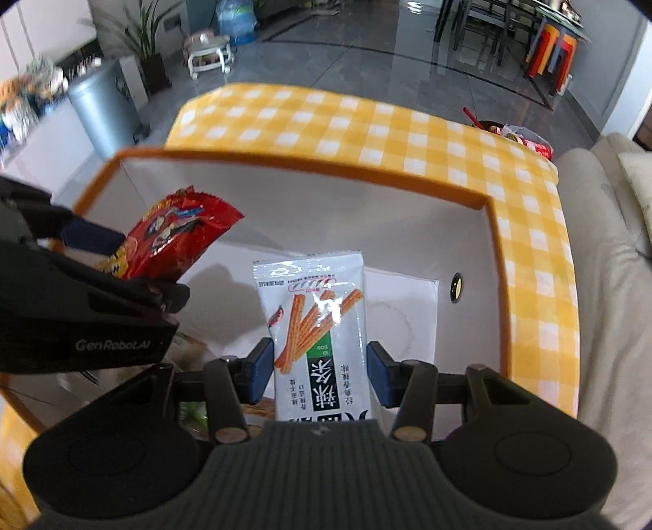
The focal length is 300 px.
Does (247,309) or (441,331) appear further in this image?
(247,309)

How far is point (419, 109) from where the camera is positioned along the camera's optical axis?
1179mm

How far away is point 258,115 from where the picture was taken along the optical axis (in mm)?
406

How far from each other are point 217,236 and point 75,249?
0.093 m

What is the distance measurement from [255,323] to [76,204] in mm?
179

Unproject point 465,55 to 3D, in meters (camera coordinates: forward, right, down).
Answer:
(1.729, 1.117, -1.718)

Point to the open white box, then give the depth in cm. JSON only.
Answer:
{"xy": [326, 196], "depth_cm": 20.5}

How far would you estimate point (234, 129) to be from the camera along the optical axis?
1.276 feet

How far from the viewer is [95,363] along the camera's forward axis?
7.2cm

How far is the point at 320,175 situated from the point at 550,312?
0.268 meters

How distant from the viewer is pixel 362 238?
0.237m

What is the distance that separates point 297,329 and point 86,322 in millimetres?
94

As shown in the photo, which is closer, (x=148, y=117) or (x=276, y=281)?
(x=276, y=281)

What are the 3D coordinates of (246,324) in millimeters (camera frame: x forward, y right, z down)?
(249, -63, 41)

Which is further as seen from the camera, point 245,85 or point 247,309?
point 245,85

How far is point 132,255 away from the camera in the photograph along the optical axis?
0.469 feet

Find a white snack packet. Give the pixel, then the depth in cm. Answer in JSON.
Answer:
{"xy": [316, 322], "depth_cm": 14.3}

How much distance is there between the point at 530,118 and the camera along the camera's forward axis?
1287 millimetres

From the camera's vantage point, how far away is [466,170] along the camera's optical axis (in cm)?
35.1
